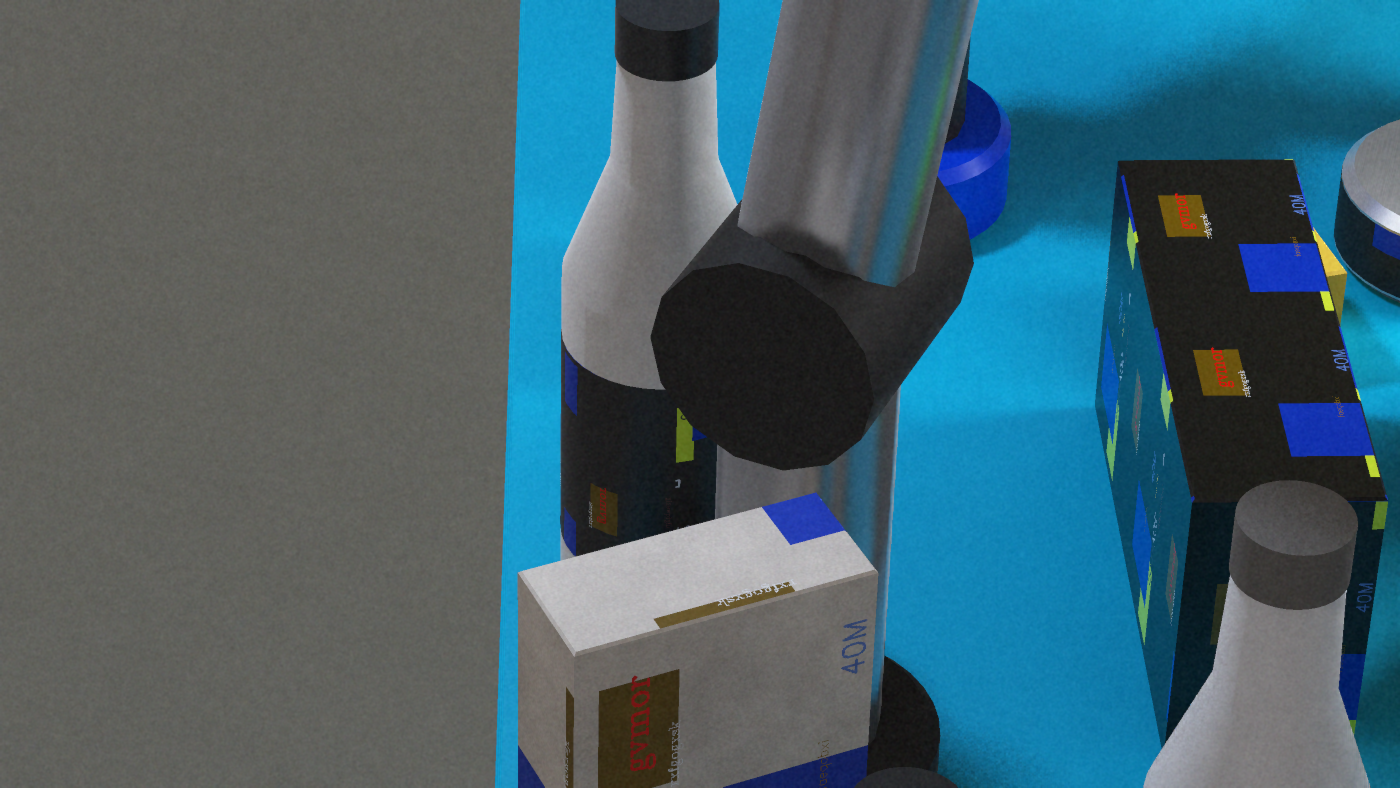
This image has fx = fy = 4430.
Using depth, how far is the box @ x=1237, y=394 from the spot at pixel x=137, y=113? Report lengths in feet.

Around 6.7 feet.

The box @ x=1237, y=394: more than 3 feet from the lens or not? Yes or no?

Yes

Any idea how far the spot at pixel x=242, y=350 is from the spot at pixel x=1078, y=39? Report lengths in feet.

About 4.7 feet apart.

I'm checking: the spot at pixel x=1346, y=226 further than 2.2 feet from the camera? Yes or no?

Yes

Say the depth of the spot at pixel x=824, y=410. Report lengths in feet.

The depth is 4.0 feet.

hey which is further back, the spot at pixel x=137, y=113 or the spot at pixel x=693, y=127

The spot at pixel x=137, y=113 is further away.

